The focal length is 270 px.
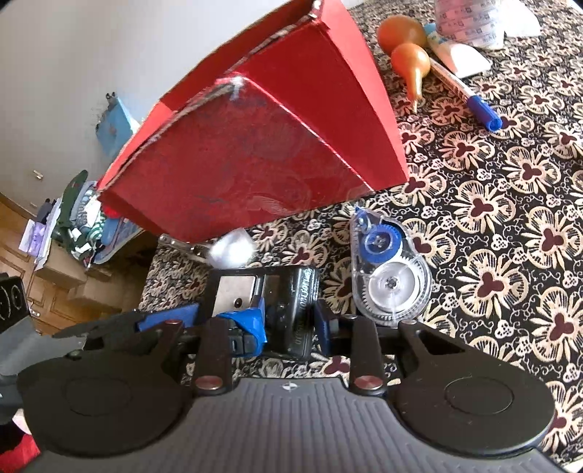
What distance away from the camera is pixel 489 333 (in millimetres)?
107

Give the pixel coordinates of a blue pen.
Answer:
(466, 95)

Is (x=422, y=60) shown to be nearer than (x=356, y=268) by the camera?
No

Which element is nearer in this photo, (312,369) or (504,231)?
(504,231)

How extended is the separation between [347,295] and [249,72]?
5.65 inches

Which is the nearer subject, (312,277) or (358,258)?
(312,277)

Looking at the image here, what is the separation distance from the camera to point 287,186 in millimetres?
194

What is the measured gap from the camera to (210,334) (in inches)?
2.95

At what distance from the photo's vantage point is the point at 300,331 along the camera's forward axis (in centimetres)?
12.6

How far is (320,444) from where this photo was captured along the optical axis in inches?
1.54

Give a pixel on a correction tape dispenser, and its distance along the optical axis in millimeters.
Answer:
[390,269], 148 millimeters

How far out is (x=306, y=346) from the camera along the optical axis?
0.126 meters

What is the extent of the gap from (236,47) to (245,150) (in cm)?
19.4

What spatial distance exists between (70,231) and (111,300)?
52.4 cm

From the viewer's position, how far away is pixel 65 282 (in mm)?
958

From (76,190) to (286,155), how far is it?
0.820 metres

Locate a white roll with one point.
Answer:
[470,22]

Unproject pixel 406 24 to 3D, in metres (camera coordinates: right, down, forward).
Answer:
(0.126, -0.231, 0.206)

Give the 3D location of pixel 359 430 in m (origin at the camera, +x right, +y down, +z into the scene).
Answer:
(0.013, 0.038, 0.042)

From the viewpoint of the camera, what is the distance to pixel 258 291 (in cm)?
14.4

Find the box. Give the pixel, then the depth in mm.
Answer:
(254,156), 169 mm
